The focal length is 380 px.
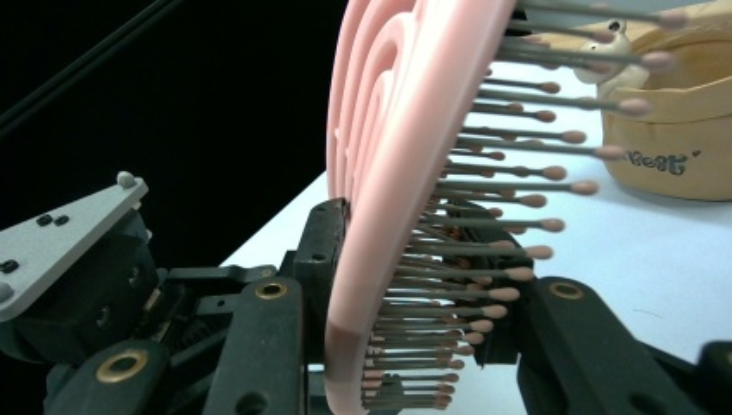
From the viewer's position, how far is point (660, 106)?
17.9 cm

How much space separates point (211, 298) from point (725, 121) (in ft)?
0.803

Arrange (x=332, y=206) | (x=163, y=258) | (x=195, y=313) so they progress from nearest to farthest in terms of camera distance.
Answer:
1. (x=332, y=206)
2. (x=195, y=313)
3. (x=163, y=258)

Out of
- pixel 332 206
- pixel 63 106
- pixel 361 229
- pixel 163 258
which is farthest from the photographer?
pixel 163 258

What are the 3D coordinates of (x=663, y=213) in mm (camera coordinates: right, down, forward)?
(173, 3, 214)

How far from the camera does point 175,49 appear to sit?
1043 millimetres

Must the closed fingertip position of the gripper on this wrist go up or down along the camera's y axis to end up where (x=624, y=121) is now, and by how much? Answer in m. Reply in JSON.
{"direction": "up", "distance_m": 0.055}

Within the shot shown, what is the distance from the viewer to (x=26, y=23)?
34.34 inches

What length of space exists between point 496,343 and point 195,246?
4.035 ft

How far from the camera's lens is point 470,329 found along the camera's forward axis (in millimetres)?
84

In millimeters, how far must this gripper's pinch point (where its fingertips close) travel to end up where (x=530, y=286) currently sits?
44

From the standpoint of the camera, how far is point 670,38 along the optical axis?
210mm

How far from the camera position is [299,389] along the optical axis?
5.1 centimetres

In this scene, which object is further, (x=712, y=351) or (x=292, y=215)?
(x=292, y=215)

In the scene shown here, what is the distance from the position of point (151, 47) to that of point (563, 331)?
3.993ft

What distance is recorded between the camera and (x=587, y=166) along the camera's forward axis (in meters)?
0.272

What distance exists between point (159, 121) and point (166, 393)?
1.163 meters

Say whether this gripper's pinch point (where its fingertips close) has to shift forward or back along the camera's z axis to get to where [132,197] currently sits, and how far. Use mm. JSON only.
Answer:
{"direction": "forward", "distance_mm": 25}

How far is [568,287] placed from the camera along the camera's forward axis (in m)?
0.076

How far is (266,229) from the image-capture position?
52.0 cm

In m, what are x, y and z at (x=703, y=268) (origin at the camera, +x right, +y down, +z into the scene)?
(0.166, 0.030, 0.182)

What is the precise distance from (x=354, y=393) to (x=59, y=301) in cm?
10.7

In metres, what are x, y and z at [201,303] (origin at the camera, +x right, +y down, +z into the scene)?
(-0.071, 0.041, 0.163)

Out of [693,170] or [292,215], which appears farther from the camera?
[292,215]

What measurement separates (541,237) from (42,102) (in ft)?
3.769

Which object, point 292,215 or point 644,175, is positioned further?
point 292,215

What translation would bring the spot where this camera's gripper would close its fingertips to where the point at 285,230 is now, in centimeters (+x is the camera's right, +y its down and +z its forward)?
(-11.0, 2.0, 36.9)
